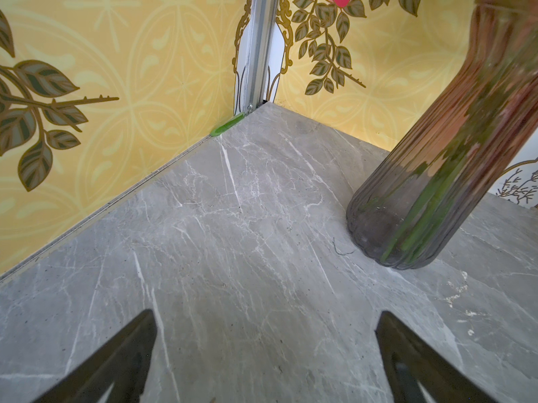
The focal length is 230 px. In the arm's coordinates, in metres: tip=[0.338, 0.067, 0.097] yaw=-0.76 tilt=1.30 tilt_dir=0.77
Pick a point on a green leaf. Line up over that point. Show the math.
Green leaf: pixel (15, 123)
Where the gripper would land: (240, 377)
Gap right in the image ≈ -0.202 m
Gap up in the image ≈ 0.135 m
Image right, in the arm's axes = (cos(yaw), sin(yaw)) = (cos(-0.76), sin(-0.76)) = (0.725, -0.689)
Image up, in the arm's axes = (-sin(yaw), cos(yaw)) = (0.689, 0.725)
Move = gap right · image right + gap up · image up = -0.202 · (0.725, -0.689) + 0.135 · (0.689, 0.725) = (-0.053, 0.237) m
New position = tip + move = (0.338, 0.067) + (-0.053, 0.237) = (0.285, 0.304) m
Length of the move = √((-0.053)² + 0.237²) = 0.243 m
Lined up before the move (within 0.02 m)? 0.243 ≥ 0.02, so no
